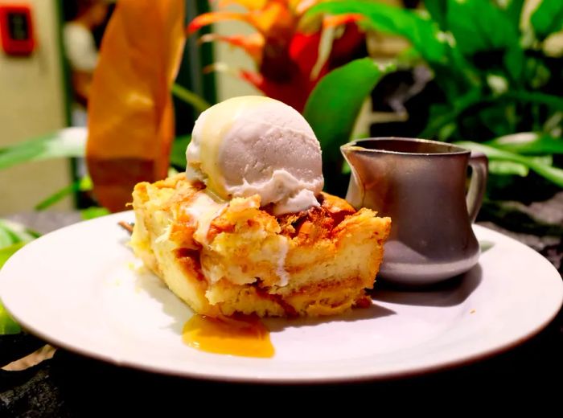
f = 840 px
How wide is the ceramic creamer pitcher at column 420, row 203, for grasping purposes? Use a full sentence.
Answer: A gripper closing on the ceramic creamer pitcher at column 420, row 203 needs an opening of about 7.1 cm.
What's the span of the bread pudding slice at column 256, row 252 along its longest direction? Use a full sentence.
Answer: In real life, the bread pudding slice at column 256, row 252 is about 10.9 cm long.
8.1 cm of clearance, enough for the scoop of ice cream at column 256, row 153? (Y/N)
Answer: Y.
